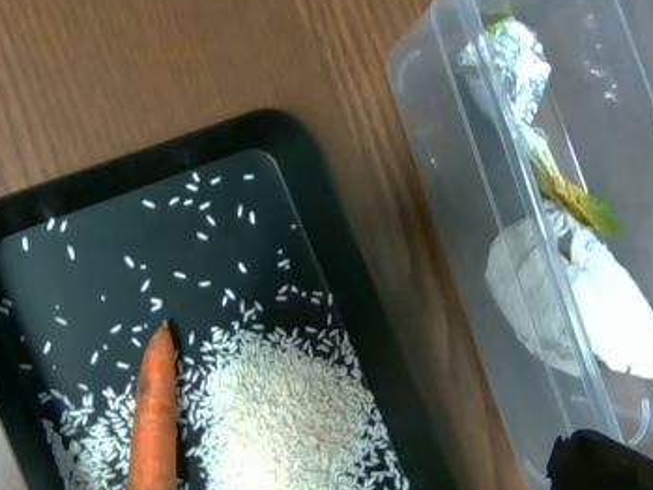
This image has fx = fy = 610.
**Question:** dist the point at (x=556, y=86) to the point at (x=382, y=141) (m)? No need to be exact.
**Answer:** 0.12m

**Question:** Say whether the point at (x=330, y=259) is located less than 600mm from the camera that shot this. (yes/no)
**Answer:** yes

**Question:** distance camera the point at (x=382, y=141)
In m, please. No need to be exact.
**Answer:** 0.37m

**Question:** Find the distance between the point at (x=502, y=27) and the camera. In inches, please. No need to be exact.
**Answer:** 15in

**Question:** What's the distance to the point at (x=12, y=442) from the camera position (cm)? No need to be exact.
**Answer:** 26cm

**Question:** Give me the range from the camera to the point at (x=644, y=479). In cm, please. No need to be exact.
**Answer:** 8cm

